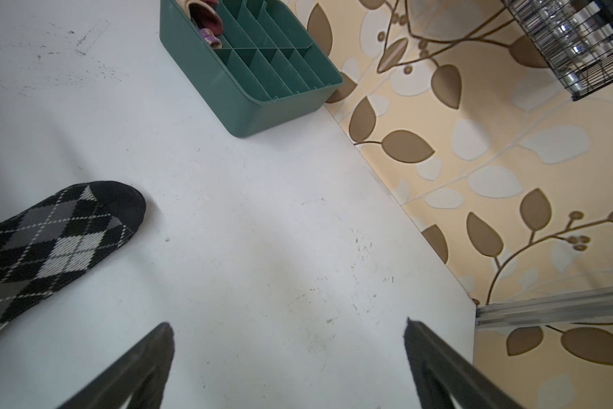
The argyle sock: still ahead of the fingertips after they advance 7.3 cm in the direction they face? True or false?
Answer:
true
Lateral offset direction of the argyle sock relative to the TCP: left or right?
Answer:
left
